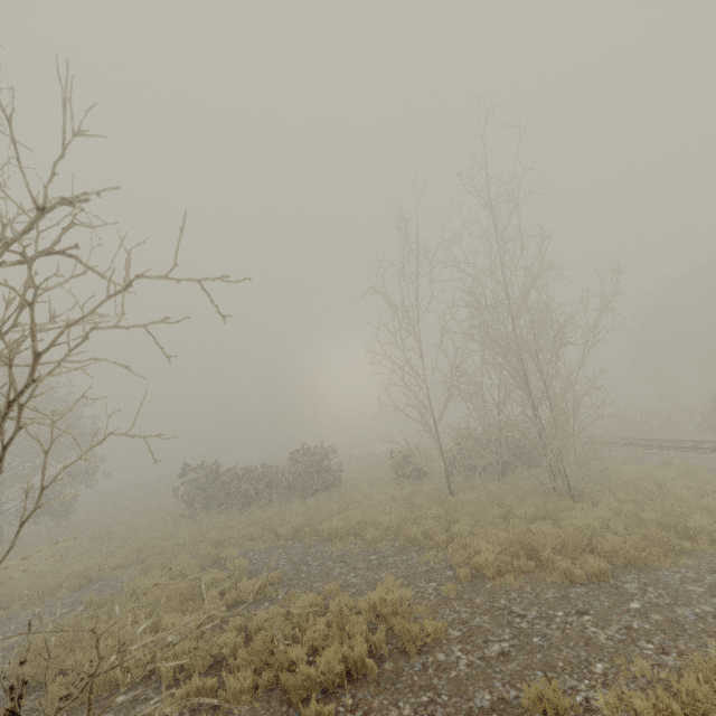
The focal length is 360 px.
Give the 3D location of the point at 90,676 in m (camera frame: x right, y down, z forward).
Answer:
(-1.60, 1.90, 2.14)

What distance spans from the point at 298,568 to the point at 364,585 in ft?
9.94

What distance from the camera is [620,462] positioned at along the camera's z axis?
59.8 ft

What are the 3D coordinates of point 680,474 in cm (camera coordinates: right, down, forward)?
(1278, 463, 1418)

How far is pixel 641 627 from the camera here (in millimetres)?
6383

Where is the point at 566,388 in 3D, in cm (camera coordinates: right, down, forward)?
(808, 119, 1387)

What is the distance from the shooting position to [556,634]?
6.54 meters

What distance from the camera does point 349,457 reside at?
34.8 metres

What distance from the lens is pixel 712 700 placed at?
14.7 feet

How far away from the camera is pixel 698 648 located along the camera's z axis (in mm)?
5680

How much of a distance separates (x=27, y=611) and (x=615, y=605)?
1679 centimetres

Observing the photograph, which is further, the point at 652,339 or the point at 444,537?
the point at 652,339

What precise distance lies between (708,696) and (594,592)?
149 inches

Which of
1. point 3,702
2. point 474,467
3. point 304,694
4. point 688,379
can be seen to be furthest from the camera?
point 688,379

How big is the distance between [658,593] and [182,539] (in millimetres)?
18240

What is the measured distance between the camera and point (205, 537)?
637 inches

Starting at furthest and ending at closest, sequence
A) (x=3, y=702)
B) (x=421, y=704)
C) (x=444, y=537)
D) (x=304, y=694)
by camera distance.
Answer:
(x=444, y=537), (x=3, y=702), (x=304, y=694), (x=421, y=704)

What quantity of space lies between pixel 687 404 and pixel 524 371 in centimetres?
2908

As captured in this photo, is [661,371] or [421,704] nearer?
[421,704]

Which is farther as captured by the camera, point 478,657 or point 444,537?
point 444,537

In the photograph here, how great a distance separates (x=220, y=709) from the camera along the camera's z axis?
594cm

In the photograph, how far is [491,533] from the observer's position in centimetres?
1081
